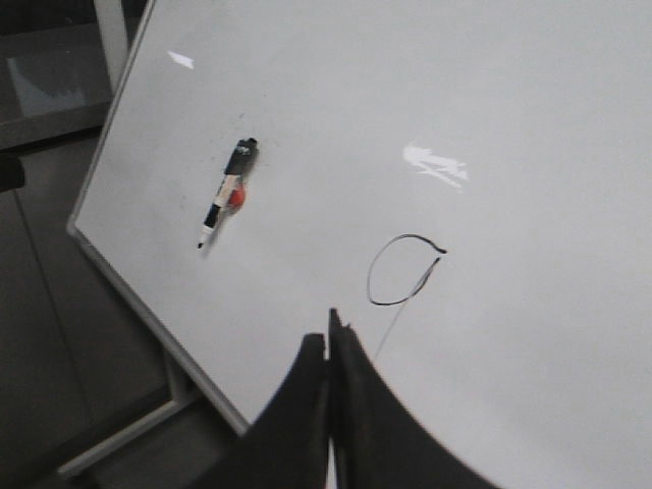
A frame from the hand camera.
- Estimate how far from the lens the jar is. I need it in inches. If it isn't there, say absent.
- absent
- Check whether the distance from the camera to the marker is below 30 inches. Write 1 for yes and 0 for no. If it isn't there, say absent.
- 1
